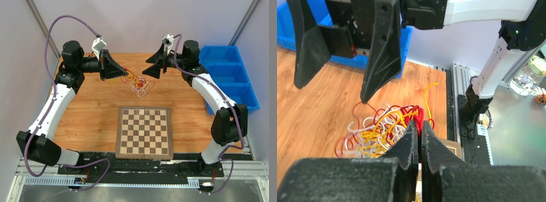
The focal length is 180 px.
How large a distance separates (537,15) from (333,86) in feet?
1.968

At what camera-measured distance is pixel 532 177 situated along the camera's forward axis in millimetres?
31

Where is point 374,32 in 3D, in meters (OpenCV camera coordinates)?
(-0.044, -0.081, 0.218)

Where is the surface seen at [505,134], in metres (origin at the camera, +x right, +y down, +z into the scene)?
(0.374, 0.132, 0.696)

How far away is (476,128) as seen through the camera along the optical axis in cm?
67.2

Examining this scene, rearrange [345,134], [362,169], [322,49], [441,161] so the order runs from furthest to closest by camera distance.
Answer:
[345,134] > [322,49] > [441,161] > [362,169]

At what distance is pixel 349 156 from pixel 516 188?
1.724ft

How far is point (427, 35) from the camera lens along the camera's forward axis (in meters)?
0.812

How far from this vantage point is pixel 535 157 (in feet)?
2.165

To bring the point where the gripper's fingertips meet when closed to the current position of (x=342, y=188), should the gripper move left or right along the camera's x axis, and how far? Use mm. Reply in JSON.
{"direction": "left", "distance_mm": 19}

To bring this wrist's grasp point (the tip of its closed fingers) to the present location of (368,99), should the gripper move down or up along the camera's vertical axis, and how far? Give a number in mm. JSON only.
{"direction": "up", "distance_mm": 21}

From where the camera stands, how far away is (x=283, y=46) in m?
0.651

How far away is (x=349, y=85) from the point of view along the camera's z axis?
2.139 ft

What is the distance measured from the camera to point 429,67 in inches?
34.60

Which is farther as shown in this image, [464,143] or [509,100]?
[509,100]

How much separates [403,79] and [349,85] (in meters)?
0.211

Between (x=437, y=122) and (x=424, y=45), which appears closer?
(x=437, y=122)

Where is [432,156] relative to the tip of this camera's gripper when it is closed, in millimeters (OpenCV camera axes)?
(2, 5, -72)

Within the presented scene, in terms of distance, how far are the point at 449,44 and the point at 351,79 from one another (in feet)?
1.512

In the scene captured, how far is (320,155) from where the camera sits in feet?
1.589

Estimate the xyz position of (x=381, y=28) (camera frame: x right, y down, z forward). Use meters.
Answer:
(-0.035, -0.084, 0.214)

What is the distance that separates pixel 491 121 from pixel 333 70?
63.2 cm

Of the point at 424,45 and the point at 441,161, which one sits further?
the point at 424,45

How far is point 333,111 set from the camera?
0.574m

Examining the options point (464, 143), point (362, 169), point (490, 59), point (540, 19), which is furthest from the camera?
point (464, 143)

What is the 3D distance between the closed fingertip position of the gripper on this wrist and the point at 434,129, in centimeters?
49.4

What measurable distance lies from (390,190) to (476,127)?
70.0 centimetres
